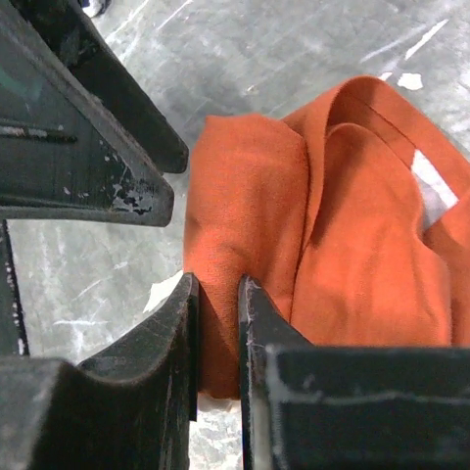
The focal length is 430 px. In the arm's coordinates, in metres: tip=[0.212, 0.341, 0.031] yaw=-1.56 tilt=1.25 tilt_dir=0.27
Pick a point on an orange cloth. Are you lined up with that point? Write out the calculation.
Orange cloth: pixel (305, 219)
Spot straight below the gripper: (265, 294)
Error right in the picture ≈ 0.024 m
Error up in the picture ≈ 0.024 m
Picture right, in the arm's axes = (cos(yaw), sin(yaw)) = (cos(-1.56), sin(-1.56)) = (0.011, -1.000)
Picture up, in the arm's axes = (-sin(yaw), cos(yaw)) = (1.000, 0.011)
Move = error right × picture right + error up × picture up = 0.024 × (0.011, -1.000) + 0.024 × (1.000, 0.011) = (0.024, -0.024) m
Target = tip + move = (0.212, 0.341) + (0.024, -0.024) = (0.236, 0.317) m
Distance to move = √(0.024² + (-0.024)²) = 0.034 m
Lined up (within 0.02 m)? 0.034 ≥ 0.02, so no
